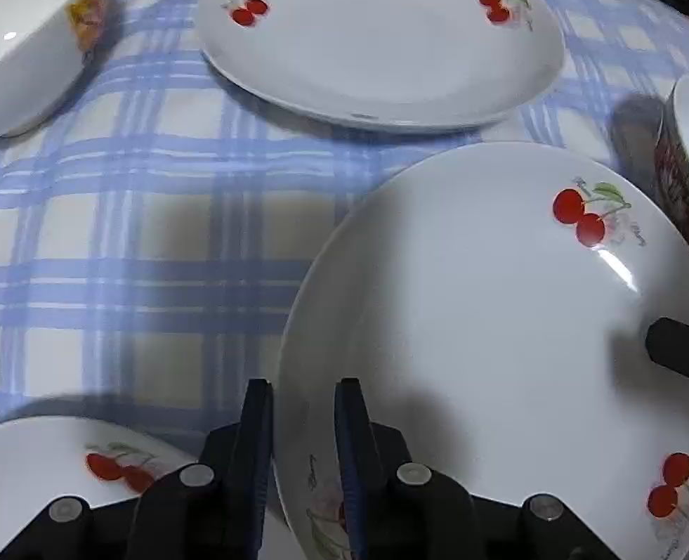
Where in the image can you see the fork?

I'd need a view that shows the fork, and this one doesn't.

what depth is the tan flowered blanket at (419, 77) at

The camera can't see the tan flowered blanket from here.

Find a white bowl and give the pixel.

(3, 42)

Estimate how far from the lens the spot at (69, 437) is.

The spot at (69, 437) sits about 0.117m away.

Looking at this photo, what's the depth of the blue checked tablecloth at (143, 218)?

Its depth is about 0.163m.

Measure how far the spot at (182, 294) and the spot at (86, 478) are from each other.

The distance is about 0.079m.

